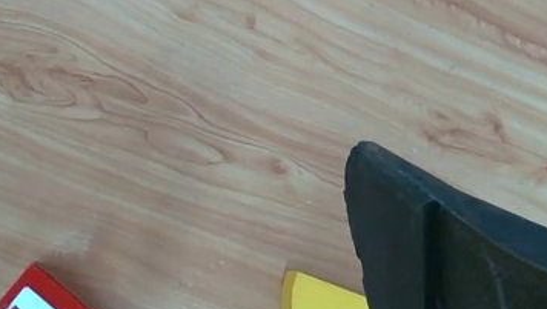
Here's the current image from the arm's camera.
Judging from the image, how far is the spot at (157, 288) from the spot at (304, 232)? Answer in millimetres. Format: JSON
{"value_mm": 84}
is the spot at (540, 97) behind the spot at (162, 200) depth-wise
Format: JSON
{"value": true}
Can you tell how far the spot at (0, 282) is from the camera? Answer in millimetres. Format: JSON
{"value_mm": 313}
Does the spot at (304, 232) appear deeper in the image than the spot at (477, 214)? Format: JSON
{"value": true}
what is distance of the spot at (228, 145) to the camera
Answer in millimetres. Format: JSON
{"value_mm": 361}
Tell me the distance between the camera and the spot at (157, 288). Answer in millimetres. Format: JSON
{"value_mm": 338}
